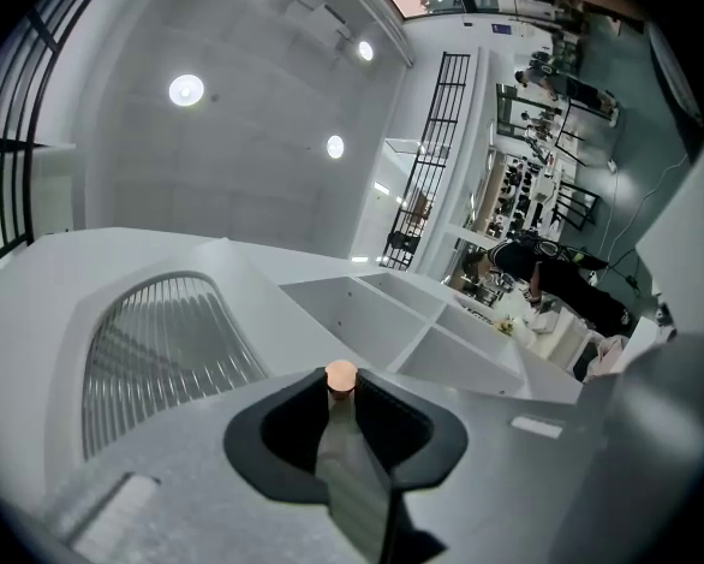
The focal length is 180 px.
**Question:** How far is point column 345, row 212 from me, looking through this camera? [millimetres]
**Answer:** 5815 mm.

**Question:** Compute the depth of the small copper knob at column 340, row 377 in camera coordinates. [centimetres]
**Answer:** Roughly 10.3 cm from the viewpoint.

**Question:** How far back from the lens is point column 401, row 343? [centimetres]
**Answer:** Roughly 54.3 cm.

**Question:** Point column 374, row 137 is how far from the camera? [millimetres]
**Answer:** Somewhere near 5090 mm.

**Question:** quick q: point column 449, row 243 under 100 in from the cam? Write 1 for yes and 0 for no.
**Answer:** 0

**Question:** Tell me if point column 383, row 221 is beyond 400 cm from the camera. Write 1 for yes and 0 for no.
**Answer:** 1

